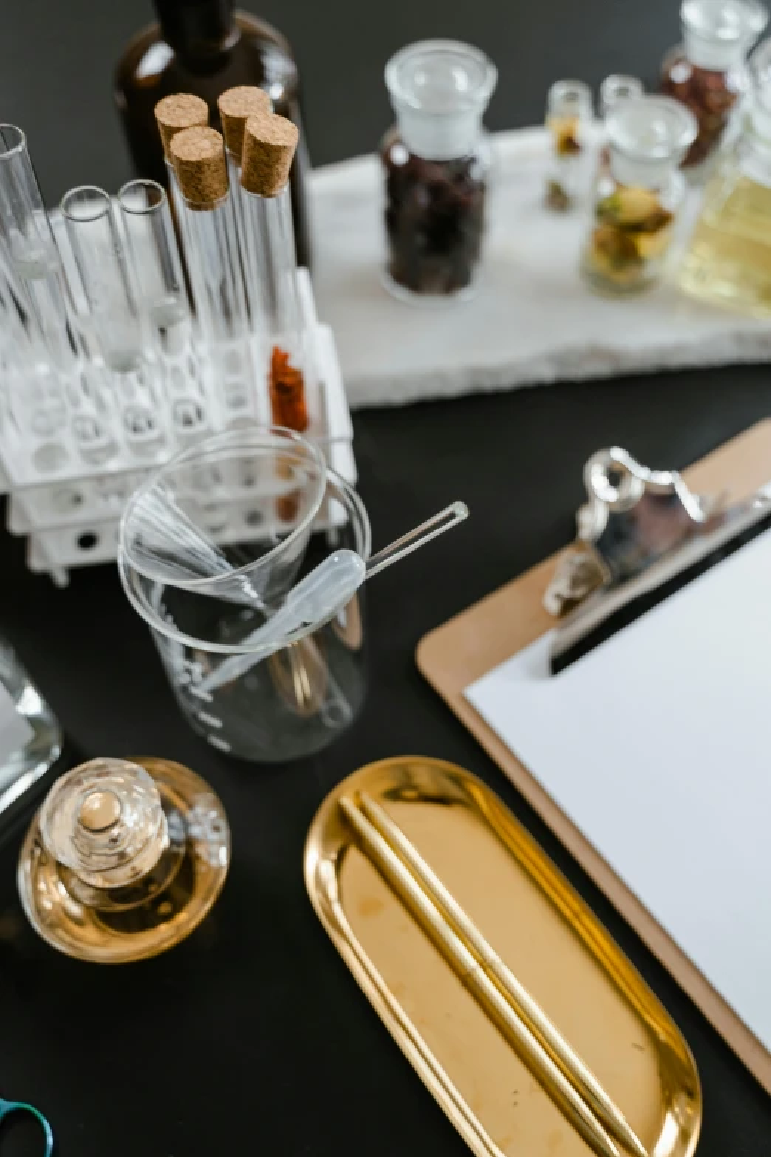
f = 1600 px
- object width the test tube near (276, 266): 1.9 centimeters
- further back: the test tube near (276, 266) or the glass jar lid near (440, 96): The glass jar lid
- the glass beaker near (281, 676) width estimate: 10.6 centimeters
